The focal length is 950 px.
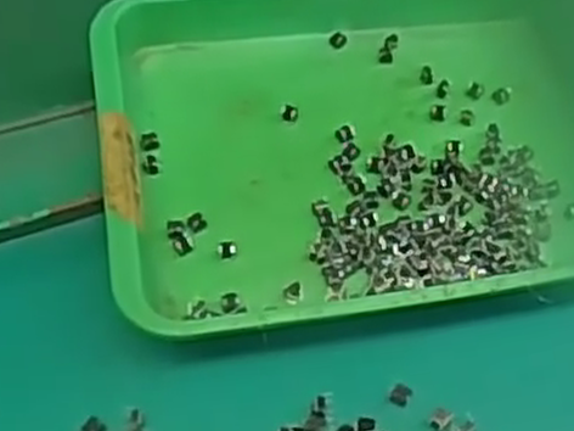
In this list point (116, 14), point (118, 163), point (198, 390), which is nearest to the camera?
point (198, 390)

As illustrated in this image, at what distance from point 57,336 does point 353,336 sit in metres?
0.105

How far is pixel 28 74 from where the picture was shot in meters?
0.437

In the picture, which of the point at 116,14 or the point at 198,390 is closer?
the point at 198,390

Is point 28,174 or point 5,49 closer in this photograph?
point 28,174

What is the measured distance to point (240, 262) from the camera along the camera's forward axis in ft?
1.189

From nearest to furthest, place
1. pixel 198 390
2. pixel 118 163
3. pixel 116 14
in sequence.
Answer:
1. pixel 198 390
2. pixel 118 163
3. pixel 116 14

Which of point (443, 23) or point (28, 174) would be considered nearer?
point (28, 174)

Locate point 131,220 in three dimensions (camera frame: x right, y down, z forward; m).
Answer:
(-0.056, 0.002, 0.350)

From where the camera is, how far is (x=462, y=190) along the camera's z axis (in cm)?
38.0

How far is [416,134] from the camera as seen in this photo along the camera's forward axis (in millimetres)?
398

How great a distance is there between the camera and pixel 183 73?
1.375ft

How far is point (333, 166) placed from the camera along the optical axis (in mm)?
386

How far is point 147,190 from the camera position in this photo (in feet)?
1.242

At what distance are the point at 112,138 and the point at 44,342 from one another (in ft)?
0.264

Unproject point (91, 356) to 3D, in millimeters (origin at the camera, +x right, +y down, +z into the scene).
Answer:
(-68, 49, 338)

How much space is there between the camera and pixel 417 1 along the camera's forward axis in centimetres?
44.0

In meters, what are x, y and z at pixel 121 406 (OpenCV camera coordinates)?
(-0.056, 0.064, 0.324)

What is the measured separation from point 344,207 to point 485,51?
0.115 m

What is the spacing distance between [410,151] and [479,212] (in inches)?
1.53

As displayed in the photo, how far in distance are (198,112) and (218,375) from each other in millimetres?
126

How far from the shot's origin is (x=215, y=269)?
35.9 centimetres
